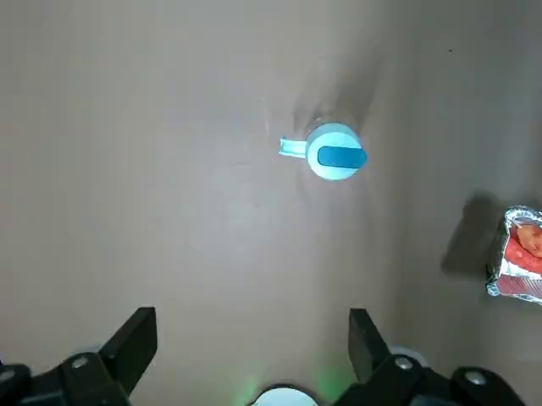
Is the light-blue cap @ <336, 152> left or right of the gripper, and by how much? The horizontal offset in the image from the tool tip to the light-blue cap @ <336, 152> is 7.4 cm to the right.
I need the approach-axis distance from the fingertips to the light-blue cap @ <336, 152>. The forward offset of the light-blue cap @ <336, 152> from the gripper's fingertips along the tool axis is 21.4 cm.
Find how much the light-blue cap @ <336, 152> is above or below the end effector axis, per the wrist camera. To line the gripper up with the light-blue cap @ <336, 152> in its own frame, it must move 8.4 cm up.
